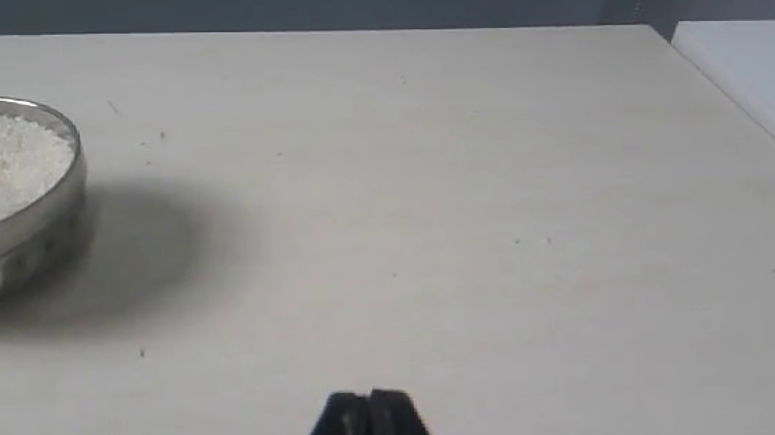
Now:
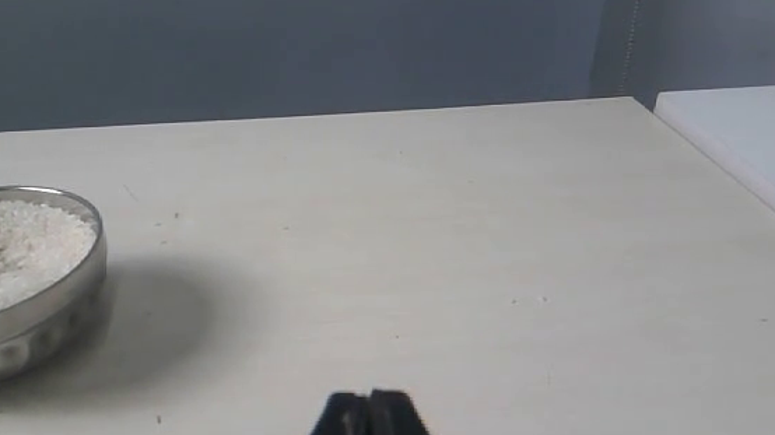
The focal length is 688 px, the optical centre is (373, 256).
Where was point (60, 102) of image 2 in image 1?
[40, 5]
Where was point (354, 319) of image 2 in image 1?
[349, 254]
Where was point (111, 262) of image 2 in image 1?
[91, 183]
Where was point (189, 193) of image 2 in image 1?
[176, 111]
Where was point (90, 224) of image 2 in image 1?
[67, 142]
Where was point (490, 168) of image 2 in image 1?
[496, 97]
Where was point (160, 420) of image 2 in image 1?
[143, 355]
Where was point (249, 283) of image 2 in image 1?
[239, 211]
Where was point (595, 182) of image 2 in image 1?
[606, 117]
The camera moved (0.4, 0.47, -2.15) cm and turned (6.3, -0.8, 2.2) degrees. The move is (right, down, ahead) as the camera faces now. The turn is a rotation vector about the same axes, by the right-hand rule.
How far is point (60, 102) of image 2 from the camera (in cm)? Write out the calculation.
In image 1: (40, 5)
Lens distortion: small
Corrected for the turn = (40, 5) rotated by (-6.3, 0.8, -2.2) degrees = (55, 101)
Parallax in x = 55 − 60 = -5 px, too small to triangulate
Estimated depth ≈ 85.9 cm
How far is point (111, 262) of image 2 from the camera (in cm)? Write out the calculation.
In image 1: (91, 183)
Lens distortion: small
Corrected for the turn = (91, 183) rotated by (-6.3, 0.8, -2.2) degrees = (102, 270)
Parallax in x = 102 − 111 = -9 px, too small to triangulate
Estimated depth ≈ 46.8 cm
